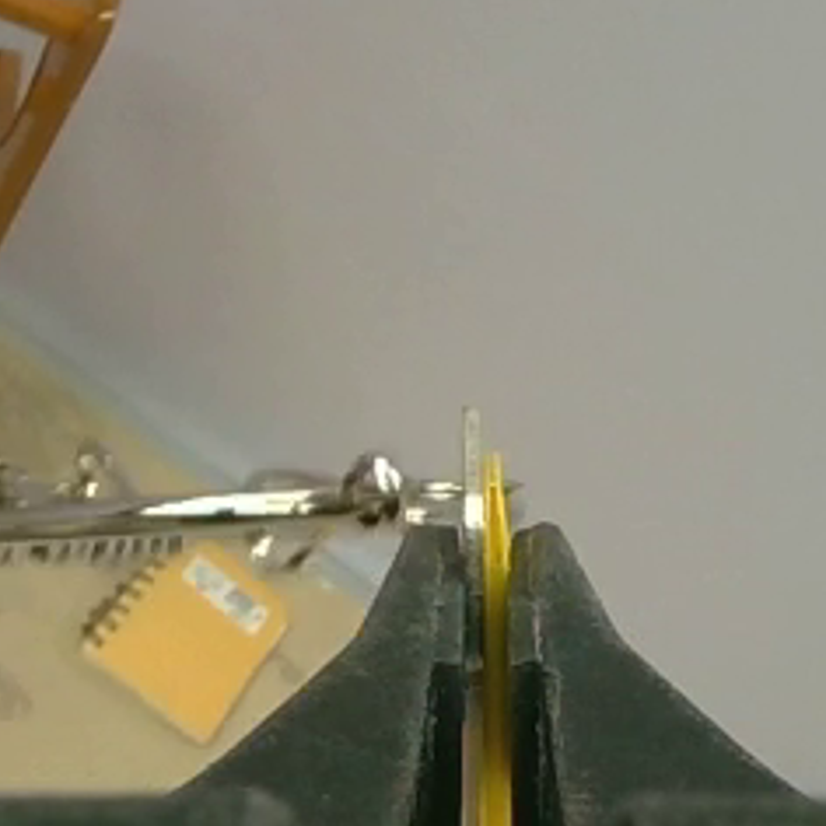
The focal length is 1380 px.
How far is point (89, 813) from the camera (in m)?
0.035
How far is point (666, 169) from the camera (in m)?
0.663
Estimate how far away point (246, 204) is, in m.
0.739
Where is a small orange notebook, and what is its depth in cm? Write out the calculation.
Location: (190, 628)
Edge pixels: (131, 582), (252, 677)
Apparent size = sqrt((252 - 131)**2 + (677 - 582)**2) = 154 px
True size ~ 8.2 cm
Distance = focal length * true size / apparent size = 1380 * 8.2 / 154 = 73.5 cm
